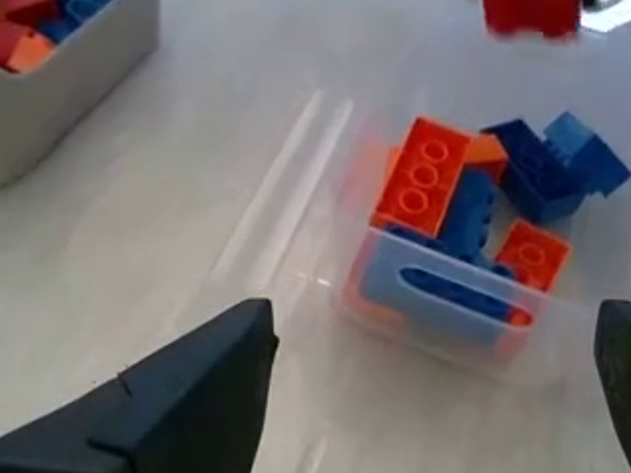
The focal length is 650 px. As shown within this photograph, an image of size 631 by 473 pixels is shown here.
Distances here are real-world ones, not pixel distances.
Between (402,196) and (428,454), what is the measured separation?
0.117 m

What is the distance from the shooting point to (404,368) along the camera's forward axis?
30.6 cm

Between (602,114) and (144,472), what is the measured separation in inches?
17.67

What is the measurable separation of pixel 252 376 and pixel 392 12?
0.453m

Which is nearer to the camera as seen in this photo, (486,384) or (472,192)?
(486,384)

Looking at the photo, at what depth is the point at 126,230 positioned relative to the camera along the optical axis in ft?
1.132

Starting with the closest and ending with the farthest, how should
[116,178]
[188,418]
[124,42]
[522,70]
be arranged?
[188,418], [116,178], [124,42], [522,70]

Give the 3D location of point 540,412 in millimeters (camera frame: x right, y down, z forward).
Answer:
(105, 82, 297)

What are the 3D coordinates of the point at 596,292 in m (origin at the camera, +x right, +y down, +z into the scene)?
(0.153, 0.030, 0.342)

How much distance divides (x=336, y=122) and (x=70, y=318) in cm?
19.7

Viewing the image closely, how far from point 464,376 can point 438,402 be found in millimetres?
20

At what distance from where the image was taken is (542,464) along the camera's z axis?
28.2 centimetres

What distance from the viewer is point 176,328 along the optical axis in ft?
1.021

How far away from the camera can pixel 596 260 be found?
35.7 centimetres

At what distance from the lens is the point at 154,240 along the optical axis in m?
0.342

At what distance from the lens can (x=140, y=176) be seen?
36.9 centimetres

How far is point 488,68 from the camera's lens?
46.1 cm

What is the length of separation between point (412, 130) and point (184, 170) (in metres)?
0.135

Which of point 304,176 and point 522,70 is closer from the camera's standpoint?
point 304,176

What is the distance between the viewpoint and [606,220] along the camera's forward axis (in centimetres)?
37.6

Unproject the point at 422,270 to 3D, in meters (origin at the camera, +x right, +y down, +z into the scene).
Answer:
(0.046, 0.014, 0.273)

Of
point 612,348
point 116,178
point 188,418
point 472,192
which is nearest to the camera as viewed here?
point 188,418
